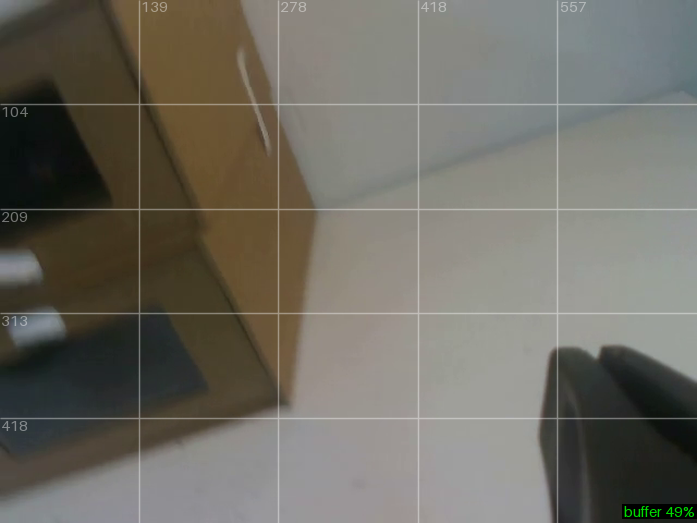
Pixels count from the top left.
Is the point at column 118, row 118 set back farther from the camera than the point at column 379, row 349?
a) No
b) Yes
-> a
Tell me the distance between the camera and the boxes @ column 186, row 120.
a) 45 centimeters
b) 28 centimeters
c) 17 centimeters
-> a
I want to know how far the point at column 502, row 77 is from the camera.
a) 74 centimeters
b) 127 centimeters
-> a
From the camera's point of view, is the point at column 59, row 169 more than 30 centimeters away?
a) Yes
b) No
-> a
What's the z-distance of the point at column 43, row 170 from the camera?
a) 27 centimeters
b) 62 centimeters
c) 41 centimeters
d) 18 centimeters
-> c
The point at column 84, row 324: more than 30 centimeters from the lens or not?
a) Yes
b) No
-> a
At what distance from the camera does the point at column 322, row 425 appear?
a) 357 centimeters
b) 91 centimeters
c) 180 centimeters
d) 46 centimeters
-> d
